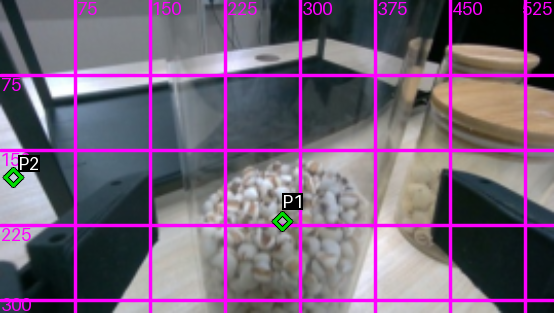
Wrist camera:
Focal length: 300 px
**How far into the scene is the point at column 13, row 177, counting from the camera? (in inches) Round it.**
9

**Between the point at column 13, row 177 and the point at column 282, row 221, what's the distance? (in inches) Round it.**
10

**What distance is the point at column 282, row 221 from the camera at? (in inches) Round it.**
3

